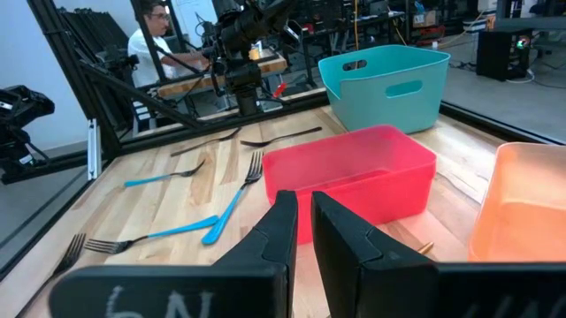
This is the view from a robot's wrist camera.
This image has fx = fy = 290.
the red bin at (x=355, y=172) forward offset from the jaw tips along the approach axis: 292 mm
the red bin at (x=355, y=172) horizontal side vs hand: Right
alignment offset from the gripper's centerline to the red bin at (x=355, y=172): Right by 96 mm, then down by 113 mm
